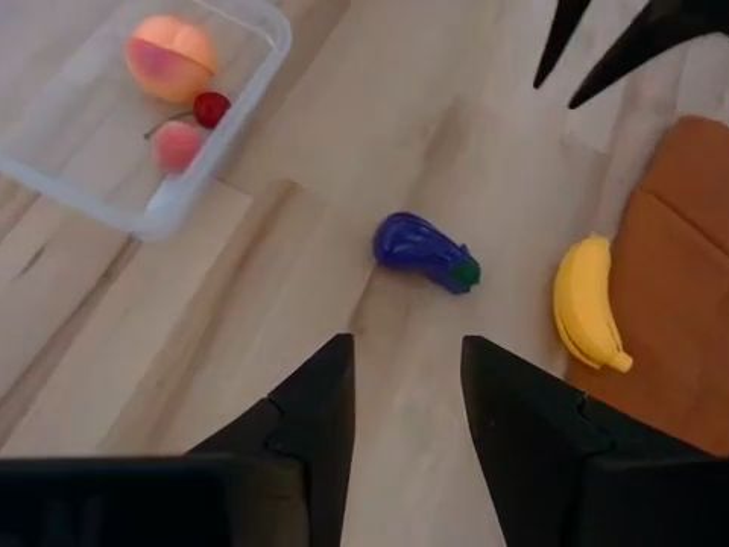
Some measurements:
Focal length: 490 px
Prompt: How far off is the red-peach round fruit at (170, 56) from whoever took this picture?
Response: 30 cm.

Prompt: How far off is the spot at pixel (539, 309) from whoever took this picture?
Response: 34 cm.

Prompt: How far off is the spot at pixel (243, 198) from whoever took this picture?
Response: 32 cm.

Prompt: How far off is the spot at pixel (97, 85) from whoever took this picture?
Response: 33 cm.

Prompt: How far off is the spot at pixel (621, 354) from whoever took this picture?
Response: 32 cm.

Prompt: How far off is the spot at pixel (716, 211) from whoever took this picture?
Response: 40 cm.

